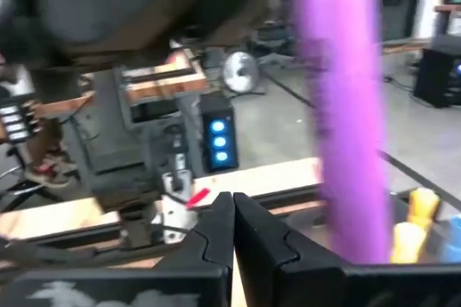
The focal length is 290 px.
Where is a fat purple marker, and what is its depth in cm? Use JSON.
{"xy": [337, 28], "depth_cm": 7.2}
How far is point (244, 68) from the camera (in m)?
3.602
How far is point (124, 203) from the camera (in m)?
0.361
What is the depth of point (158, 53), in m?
0.135
